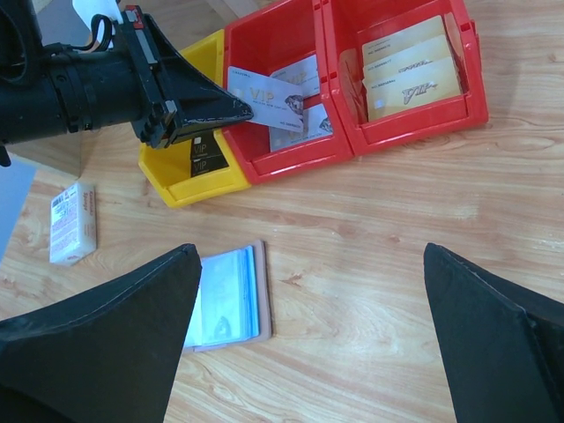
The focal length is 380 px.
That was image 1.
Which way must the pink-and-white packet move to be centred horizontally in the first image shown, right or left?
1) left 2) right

2

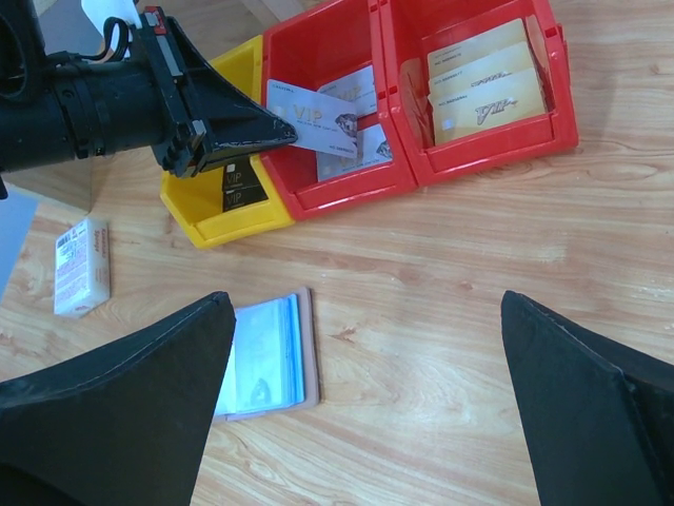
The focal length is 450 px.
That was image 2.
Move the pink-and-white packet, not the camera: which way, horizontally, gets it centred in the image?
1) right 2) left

1

